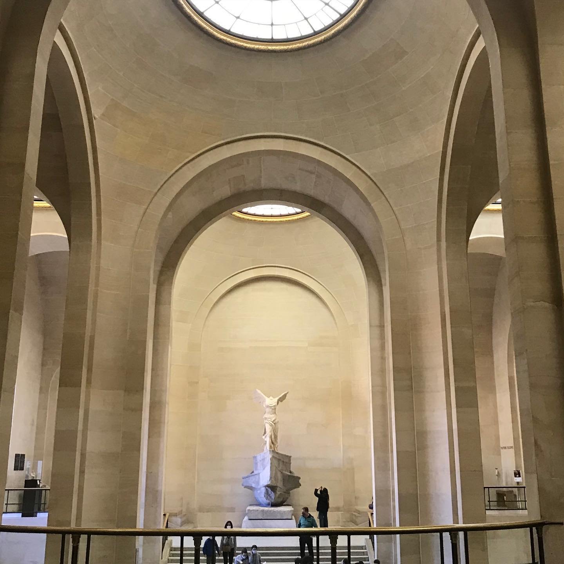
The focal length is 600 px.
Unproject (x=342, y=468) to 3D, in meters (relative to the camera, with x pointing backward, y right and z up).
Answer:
(-18.25, 1.84, -5.69)

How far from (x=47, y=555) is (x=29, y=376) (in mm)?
11913

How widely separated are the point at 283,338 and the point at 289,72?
1001 centimetres

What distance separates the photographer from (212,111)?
11.6m

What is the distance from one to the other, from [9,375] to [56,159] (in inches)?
250

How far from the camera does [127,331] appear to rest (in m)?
10.8

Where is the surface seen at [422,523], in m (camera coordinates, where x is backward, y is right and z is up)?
(-10.23, 2.40, -4.14)

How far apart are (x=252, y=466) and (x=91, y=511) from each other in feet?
29.1

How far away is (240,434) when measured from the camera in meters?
18.7

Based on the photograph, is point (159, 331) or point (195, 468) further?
point (195, 468)

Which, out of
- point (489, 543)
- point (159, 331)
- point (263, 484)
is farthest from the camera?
point (263, 484)

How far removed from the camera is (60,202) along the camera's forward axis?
10.8m

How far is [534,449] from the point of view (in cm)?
504

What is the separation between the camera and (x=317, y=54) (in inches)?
439

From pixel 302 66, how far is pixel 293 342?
10.2 metres

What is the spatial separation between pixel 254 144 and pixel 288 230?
7.36m

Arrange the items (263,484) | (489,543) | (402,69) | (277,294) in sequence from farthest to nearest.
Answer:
(277,294)
(263,484)
(402,69)
(489,543)

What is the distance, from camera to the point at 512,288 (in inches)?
218

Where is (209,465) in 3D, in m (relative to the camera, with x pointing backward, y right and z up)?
(-18.22, -2.20, -5.60)

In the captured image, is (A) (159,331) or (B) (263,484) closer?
(A) (159,331)

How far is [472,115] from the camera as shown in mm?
10047

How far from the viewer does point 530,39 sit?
19.7ft

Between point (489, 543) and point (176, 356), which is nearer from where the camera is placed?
point (489, 543)
